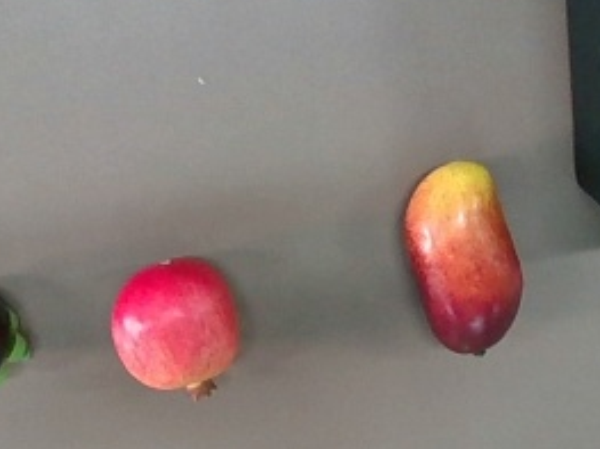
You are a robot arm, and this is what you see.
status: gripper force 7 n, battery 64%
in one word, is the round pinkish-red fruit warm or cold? unknown
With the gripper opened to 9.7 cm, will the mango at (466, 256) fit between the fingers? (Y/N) Y.
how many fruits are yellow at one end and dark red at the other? just one
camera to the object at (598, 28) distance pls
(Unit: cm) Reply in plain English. About 48.6 cm from the camera.
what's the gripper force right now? the gripper force is 7 n.
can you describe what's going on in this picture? a few pieces of produce are spread out on a plain gray surface, including a pinkish-red pomegranate and a mango that fades from yellow to dark red. something dark and green is cut off at the left edge, and there's a dark object at the right edge.
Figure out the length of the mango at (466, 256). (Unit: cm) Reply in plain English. Approximately 11.2 cm.
